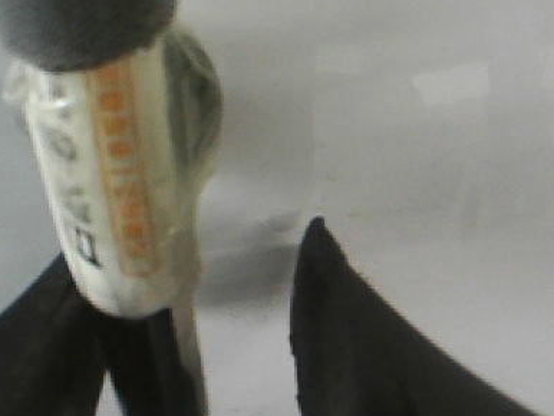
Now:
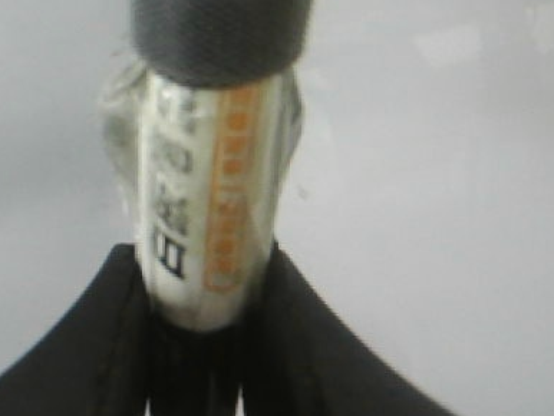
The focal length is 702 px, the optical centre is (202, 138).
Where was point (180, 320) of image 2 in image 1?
moved
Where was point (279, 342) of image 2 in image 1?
on the gripper
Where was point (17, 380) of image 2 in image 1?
on the gripper
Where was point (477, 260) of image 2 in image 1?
out of view
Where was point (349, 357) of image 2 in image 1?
on the gripper
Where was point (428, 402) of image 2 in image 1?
on the gripper
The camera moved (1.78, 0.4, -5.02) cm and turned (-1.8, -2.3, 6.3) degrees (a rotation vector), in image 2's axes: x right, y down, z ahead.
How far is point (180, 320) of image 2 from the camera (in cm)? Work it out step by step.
Match in image 1: it moved, so can't triangulate
Estimated depth: about 10.6 cm
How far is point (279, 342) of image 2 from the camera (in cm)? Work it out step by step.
Match in image 1: it moves with the camera, so can't triangulate
Estimated depth: about 9.3 cm
